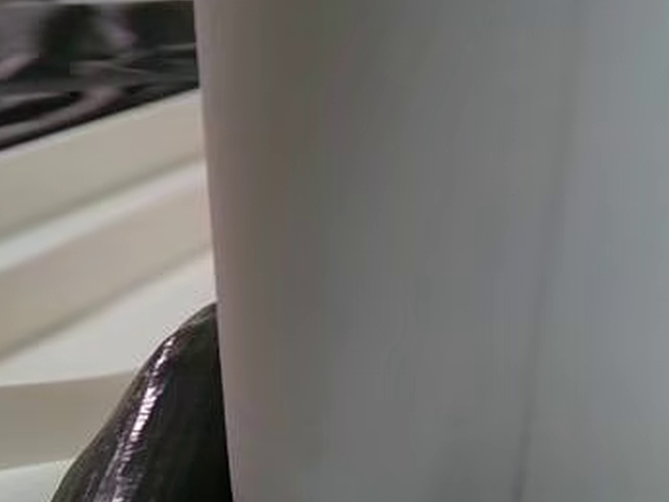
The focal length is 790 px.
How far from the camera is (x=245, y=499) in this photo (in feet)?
0.200

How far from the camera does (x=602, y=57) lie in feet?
0.158

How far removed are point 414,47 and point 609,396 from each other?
2.7 centimetres

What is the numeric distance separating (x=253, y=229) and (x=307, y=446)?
1.6cm

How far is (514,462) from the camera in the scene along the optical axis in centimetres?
5.3

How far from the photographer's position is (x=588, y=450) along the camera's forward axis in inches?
2.11

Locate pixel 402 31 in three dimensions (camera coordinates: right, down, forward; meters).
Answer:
(0.004, -0.014, 0.049)

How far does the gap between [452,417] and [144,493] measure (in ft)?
0.077

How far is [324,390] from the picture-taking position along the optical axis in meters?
0.054

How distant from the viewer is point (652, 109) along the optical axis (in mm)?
50

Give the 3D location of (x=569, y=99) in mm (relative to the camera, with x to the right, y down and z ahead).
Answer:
(15, -10, 49)

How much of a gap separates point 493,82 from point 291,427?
0.027m

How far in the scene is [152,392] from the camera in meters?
0.066

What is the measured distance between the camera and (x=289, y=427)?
0.183 ft

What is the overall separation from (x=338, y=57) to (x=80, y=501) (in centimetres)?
3.8

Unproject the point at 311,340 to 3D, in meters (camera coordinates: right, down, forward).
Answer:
(-0.002, 0.006, 0.053)

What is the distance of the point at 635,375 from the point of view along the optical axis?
0.174 feet
